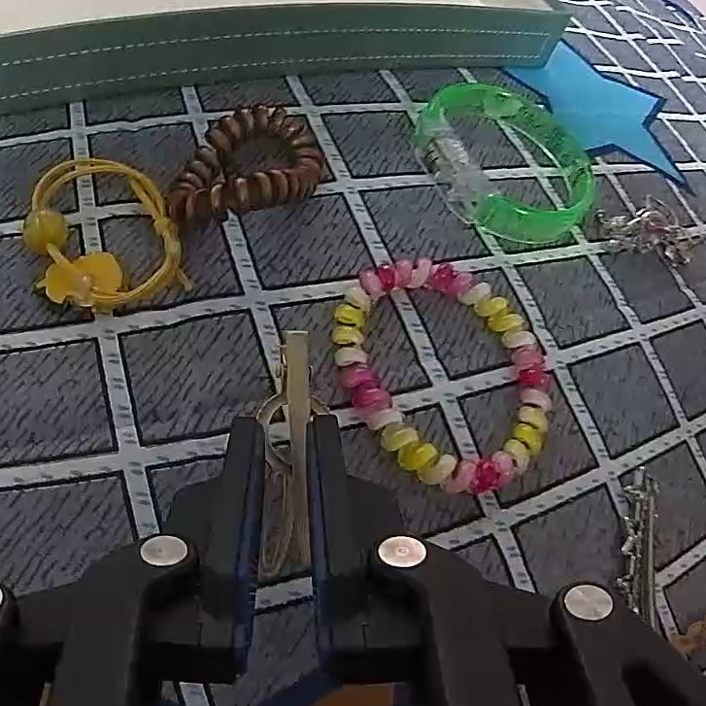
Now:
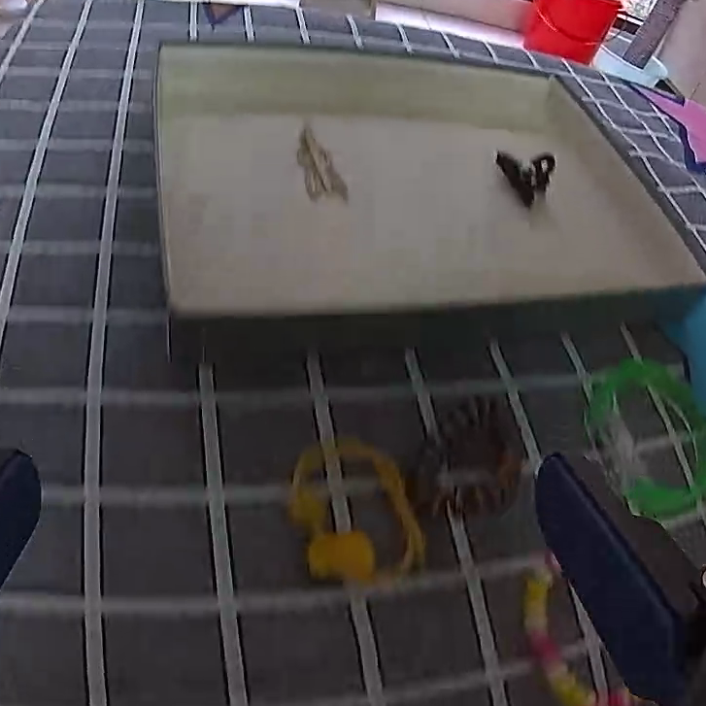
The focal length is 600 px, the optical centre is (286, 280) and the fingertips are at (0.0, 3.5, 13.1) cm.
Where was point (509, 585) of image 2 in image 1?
[310, 311]
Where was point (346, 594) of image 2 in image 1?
[94, 329]
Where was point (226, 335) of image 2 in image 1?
out of view
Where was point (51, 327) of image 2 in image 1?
out of view
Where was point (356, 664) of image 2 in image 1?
[103, 408]
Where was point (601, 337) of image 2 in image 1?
[434, 76]
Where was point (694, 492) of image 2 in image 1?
[567, 220]
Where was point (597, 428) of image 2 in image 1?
[427, 149]
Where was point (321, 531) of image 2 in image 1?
[61, 255]
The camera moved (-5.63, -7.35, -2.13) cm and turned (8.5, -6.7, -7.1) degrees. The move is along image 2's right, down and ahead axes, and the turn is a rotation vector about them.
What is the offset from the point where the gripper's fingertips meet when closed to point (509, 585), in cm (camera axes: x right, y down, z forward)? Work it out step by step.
In image 1: (310, 311)
Lens distortion: too large to triangulate
Depth by eye ≈ 18.5 cm
Right of the camera ≈ 8.0 cm
Down from the camera ≈ 11.0 cm
From the fingertips = (right, down, depth) - fingertips = (8.0, 11.0, 18.5) - (0.0, 3.5, 13.1) = (8.0, 7.5, 5.4) cm
Between the fingers? no
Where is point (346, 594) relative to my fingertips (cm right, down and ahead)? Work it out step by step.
In image 1: (94, 329)
Lens distortion: too large to triangulate
Depth by eye ≈ 17.8 cm
Right of the camera ≈ 2.0 cm
Down from the camera ≈ 10.4 cm
From the fingertips = (right, down, depth) - fingertips = (2.0, 10.4, 17.8) - (0.0, 3.5, 13.1) = (2.0, 6.9, 4.7) cm
Between the fingers? no
